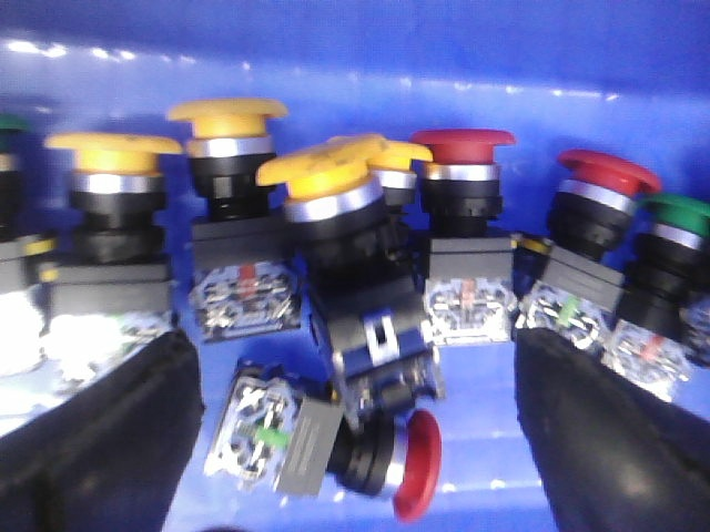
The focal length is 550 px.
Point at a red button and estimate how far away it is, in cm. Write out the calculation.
Position in the image: (455, 146)
Endpoints: (463, 129), (463, 164)
Span in the image = 164 − 129 = 35 px
Actual span ≈ 1.2 cm
Distance from the camera = focal length × actual span ÷ span in the image = 550 × 1.2 ÷ 35 = 18.9 cm
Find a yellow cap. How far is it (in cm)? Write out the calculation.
Position in the image: (220, 116)
Endpoints: (171, 119), (285, 116)
Span in the image = √((285 − 171)² + (119 − 116)²) = 114 px
Actual span ≈ 3.5 cm
Distance from the camera = focal length × actual span ÷ span in the image = 550 × 3.5 ÷ 114 = 16.9 cm
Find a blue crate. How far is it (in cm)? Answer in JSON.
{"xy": [600, 74], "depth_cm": 22.2}
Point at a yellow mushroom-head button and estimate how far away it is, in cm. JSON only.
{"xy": [100, 152], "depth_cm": 15.9}
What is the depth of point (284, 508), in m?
0.209
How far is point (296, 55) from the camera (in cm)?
19.4
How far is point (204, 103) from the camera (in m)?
0.164
